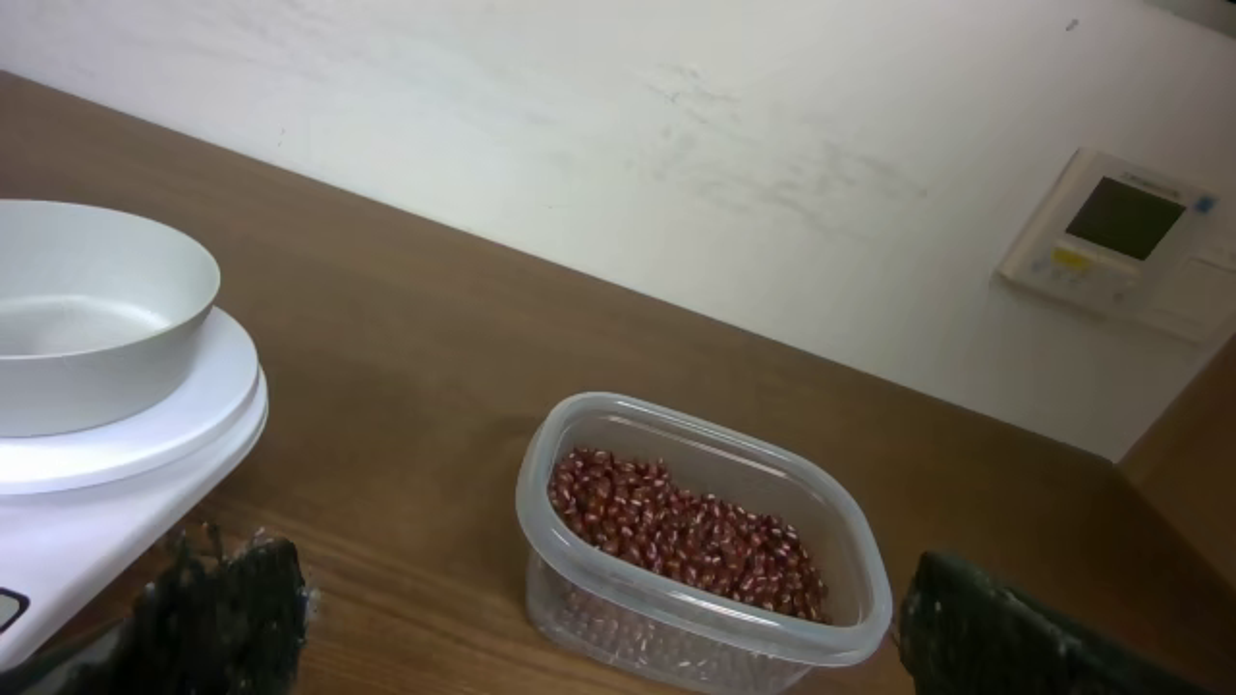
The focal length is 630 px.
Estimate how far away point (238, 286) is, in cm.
41.8
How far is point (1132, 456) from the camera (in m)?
0.655
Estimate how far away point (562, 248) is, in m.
0.621
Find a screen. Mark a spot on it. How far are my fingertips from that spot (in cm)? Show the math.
Where the fingertips would meet: pixel (611, 576), depth ≈ 9.5 cm
Screen: pixel (1117, 219), depth ≈ 54.5 cm
Ahead = object depth - fingertip depth = 54.5 - 9.5 = 45.0 cm
Right of the fingertips ≈ 44.3 cm
Down from the fingertips ≈ -14.7 cm
Straight-line distance = √(ahead² + right² + down²) = √(45.0² + 44.3² + (-14.7)²) = 64.8 cm
